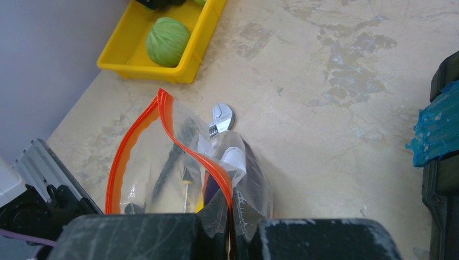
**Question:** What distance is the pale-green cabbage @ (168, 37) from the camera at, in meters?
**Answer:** 0.450 meters.

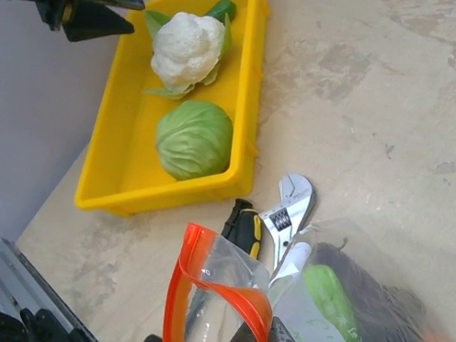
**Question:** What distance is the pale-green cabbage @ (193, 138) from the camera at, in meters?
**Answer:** 0.447 meters.

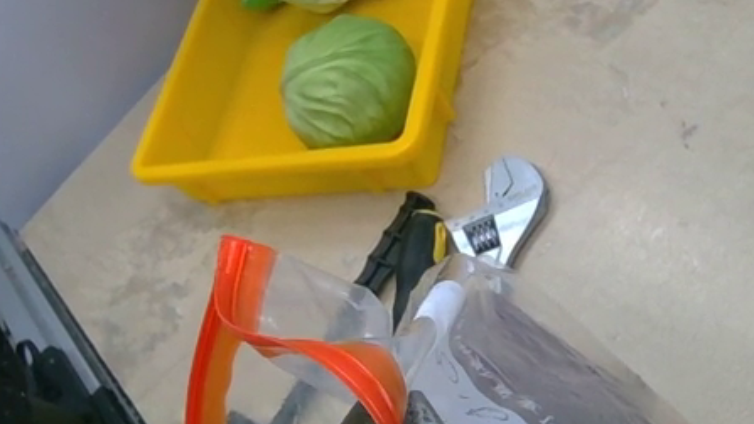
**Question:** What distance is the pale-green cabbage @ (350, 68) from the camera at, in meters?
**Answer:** 0.479 meters.

